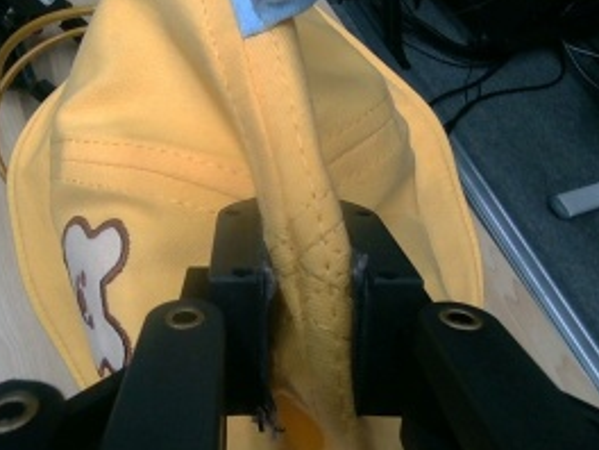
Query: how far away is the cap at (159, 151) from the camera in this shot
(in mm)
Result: Approx. 123 millimeters.
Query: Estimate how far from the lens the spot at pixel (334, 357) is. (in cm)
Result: Approx. 8.7 centimeters.
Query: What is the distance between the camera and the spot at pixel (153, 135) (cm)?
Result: Approx. 12.3 centimeters.
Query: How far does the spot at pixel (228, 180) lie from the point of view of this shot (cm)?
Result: Approx. 12.1 centimeters.
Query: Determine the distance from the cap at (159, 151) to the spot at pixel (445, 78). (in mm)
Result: Approx. 1626 millimeters.
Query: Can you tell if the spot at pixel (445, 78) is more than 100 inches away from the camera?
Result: No.
